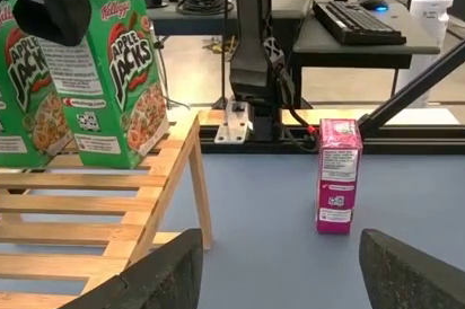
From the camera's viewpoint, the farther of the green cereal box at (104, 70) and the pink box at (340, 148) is the pink box.
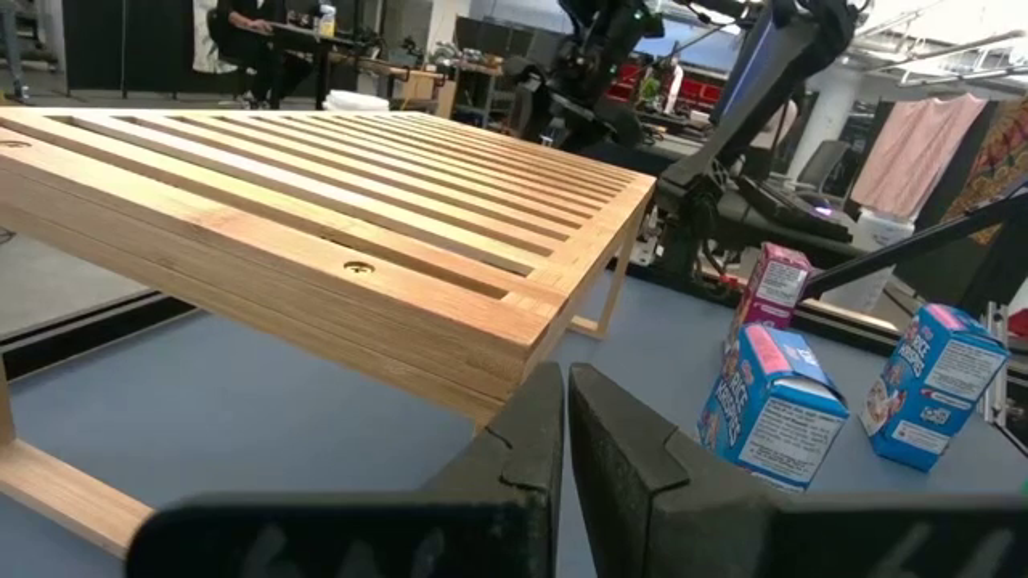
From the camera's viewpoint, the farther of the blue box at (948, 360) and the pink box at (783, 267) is the pink box.
